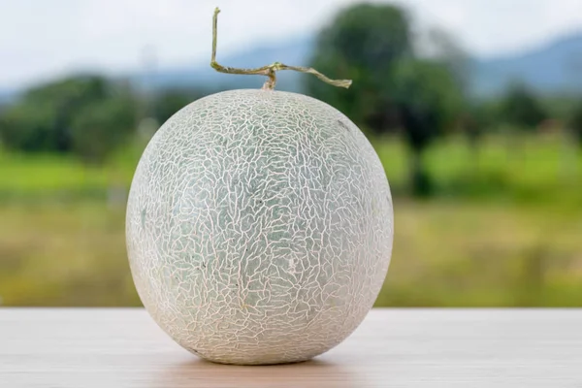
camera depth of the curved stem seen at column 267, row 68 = 74 cm
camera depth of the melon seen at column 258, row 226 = 67 cm
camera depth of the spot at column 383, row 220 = 71 cm
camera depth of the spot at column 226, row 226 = 67 cm
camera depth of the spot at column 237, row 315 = 68 cm
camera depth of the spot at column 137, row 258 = 71 cm
